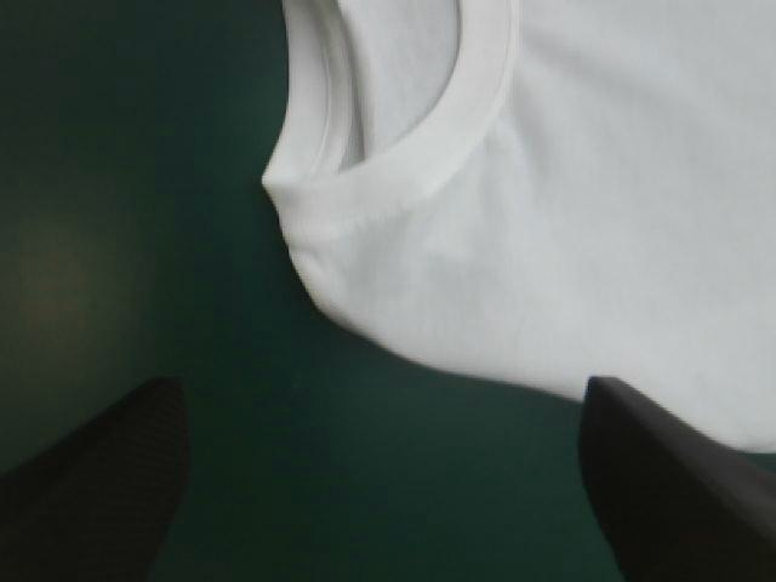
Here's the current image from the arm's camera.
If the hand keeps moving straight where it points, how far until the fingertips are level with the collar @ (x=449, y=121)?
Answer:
14.1 centimetres
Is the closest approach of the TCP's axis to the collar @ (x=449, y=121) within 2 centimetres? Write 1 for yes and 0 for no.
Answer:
0
